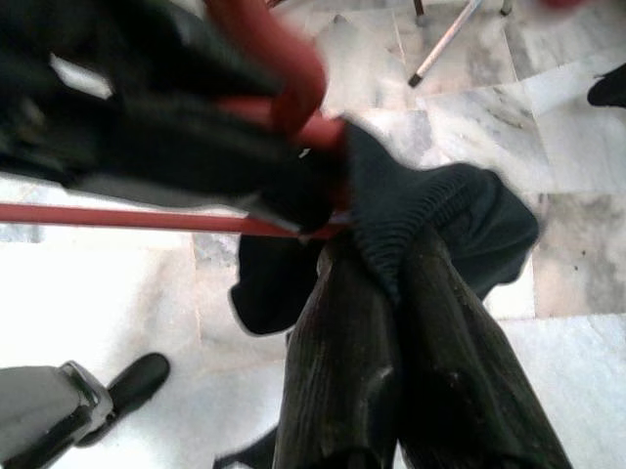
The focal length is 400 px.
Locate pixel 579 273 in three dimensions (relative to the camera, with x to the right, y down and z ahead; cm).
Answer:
(62.7, 9.8, 93.9)

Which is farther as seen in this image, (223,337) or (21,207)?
(223,337)

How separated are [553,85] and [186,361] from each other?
46.18 inches

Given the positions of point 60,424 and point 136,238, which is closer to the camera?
point 60,424

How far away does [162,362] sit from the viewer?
0.726m

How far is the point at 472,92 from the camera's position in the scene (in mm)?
1053

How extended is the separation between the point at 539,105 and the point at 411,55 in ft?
1.229

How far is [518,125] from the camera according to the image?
3.418 feet

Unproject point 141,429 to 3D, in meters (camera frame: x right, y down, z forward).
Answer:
(-0.308, 0.351, 0.704)

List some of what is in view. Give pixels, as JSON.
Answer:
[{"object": "black garment", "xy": [474, 211]}]

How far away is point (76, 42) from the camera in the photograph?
9.1 centimetres

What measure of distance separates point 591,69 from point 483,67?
0.343 metres

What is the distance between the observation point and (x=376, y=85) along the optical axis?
39.73 inches

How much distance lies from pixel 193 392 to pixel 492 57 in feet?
3.700

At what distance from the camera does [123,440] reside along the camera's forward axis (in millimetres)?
693

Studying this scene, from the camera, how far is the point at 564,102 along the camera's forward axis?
1.092m

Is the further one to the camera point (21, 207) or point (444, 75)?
point (444, 75)

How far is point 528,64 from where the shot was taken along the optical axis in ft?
3.662
